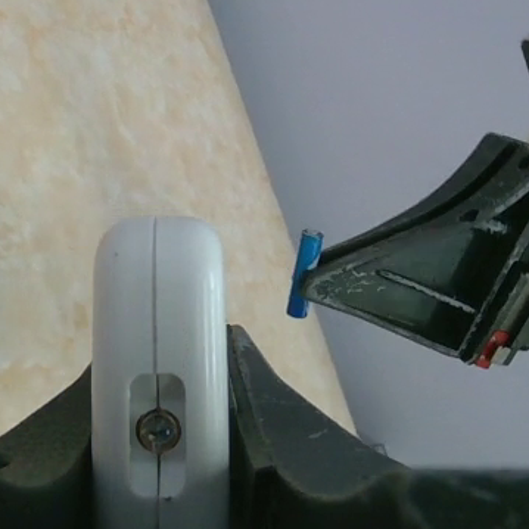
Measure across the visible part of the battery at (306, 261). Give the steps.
Actual size ≈ 4.3 cm
Opposite edges: (295, 318), (313, 231)
Size in the image = √((313 − 295)² + (318 − 231)²) = 89 px
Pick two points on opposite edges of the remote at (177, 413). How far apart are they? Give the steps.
Actual size ≈ 1.7 cm
Opposite edges: (91, 415), (228, 413)
Size in the image = √((228 − 91)² + (415 − 413)²) = 137 px
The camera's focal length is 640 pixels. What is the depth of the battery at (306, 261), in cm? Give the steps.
Depth = focal length × actual size / size in the image = 640 × 4.3 / 89 = 30.9 cm
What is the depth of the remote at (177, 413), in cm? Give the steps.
Depth = focal length × actual size / size in the image = 640 × 1.7 / 137 = 7.9 cm
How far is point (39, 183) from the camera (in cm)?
42.6
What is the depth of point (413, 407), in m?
0.802
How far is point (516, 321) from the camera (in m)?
0.286
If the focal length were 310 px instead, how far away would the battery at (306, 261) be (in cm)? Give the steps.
Depth = focal length × actual size / size in the image = 310 × 4.3 / 89 = 15.0 cm
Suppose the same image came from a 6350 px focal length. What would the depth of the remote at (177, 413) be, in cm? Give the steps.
Depth = focal length × actual size / size in the image = 6350 × 1.7 / 137 = 78.8 cm
